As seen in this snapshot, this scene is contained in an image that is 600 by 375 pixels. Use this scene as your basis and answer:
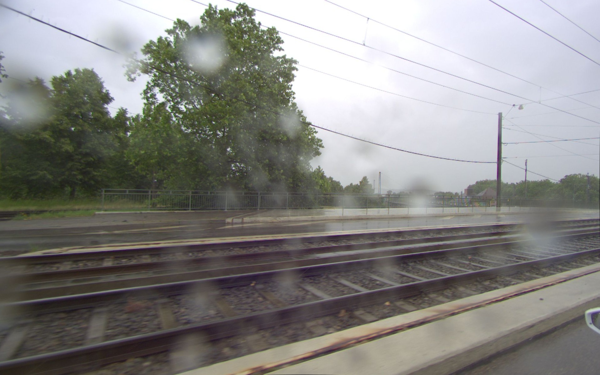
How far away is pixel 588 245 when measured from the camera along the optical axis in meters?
9.02

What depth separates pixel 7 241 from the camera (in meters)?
7.43

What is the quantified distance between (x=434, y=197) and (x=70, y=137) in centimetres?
3442

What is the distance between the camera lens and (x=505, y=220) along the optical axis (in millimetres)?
15669

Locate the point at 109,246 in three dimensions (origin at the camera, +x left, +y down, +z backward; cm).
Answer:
(435, 123, -696)

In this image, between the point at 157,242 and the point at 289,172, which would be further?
the point at 289,172

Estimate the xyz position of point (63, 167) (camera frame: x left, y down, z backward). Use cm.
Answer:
(2032, -182, -2622)

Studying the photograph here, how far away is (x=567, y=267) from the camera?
556 centimetres

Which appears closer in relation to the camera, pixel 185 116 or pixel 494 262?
pixel 494 262

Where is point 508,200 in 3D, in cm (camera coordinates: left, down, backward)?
(-2581, 127, -3855)

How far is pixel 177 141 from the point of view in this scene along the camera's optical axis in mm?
16790

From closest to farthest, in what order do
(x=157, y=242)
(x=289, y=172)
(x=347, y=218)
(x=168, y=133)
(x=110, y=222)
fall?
(x=157, y=242) → (x=110, y=222) → (x=168, y=133) → (x=347, y=218) → (x=289, y=172)

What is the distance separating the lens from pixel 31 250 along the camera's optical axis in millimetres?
6372

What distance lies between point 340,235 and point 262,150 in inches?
484

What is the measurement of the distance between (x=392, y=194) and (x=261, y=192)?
40.9 feet

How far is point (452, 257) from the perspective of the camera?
6840 mm

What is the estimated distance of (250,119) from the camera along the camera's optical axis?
19628 millimetres

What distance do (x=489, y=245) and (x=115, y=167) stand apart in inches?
1378

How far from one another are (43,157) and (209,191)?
457 inches

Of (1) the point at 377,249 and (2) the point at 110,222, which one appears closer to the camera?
(1) the point at 377,249

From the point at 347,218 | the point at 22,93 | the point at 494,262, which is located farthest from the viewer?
the point at 22,93

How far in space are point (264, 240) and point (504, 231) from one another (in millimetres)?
9018

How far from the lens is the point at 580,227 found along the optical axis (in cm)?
1285
